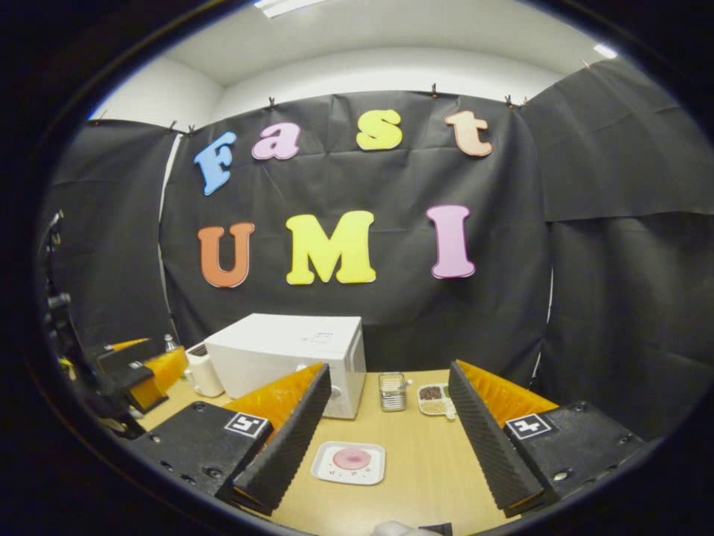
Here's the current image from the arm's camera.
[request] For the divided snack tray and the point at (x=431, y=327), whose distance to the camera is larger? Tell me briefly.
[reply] The more distant is the point at (x=431, y=327).
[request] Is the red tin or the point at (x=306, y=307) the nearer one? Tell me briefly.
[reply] I can't tell, because I don't see any red tin.
